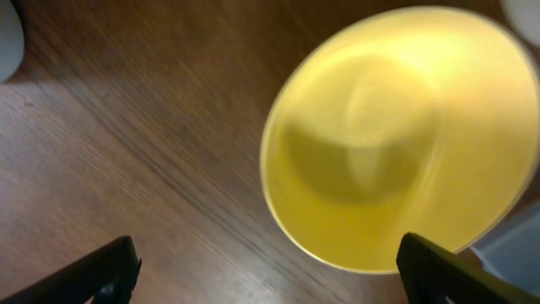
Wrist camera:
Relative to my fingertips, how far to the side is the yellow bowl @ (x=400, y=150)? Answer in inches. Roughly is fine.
right: 3 inches
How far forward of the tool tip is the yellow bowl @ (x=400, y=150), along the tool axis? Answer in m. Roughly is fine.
0.08 meters
